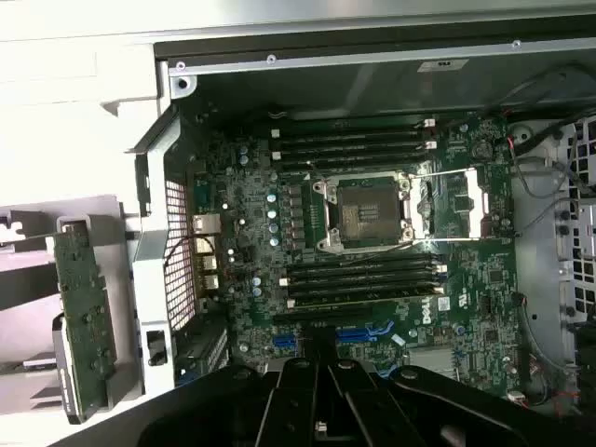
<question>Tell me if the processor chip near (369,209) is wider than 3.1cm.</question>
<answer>yes</answer>
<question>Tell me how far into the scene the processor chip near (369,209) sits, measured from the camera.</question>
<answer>It's about 35.3cm away.</answer>
